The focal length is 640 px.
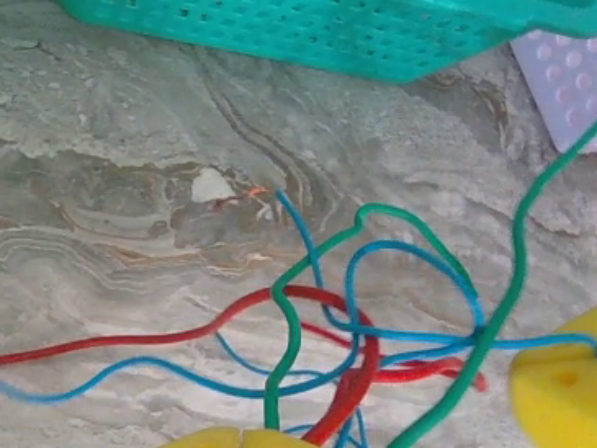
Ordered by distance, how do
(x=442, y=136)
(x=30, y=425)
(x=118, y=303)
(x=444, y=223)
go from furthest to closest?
(x=442, y=136)
(x=444, y=223)
(x=118, y=303)
(x=30, y=425)

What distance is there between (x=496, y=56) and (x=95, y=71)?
0.26 metres

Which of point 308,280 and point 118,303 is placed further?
point 308,280

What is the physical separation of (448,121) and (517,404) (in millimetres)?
241

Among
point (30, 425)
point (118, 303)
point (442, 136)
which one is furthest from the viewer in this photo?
point (442, 136)

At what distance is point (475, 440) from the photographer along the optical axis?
30.4cm

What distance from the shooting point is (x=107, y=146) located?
0.27 metres

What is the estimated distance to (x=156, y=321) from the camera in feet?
0.83

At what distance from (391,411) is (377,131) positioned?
0.14 meters

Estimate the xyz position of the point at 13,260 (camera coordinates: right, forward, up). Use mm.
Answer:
(-109, 236, -14)

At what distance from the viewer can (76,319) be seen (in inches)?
9.41

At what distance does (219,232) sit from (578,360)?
6.49 inches

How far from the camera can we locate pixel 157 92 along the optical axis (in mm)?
293

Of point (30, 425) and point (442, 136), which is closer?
point (30, 425)

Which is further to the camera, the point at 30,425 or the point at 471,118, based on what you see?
the point at 471,118

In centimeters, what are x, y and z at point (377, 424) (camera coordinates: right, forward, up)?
(3.3, 28.3, -8.7)

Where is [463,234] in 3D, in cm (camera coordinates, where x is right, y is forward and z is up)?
(8.6, 34.8, -0.6)

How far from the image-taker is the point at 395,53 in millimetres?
315

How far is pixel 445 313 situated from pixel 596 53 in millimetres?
173

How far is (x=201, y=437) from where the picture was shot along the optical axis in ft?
0.28

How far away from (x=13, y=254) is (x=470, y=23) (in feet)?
0.69

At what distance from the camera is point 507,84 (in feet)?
1.35

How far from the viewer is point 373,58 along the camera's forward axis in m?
0.32
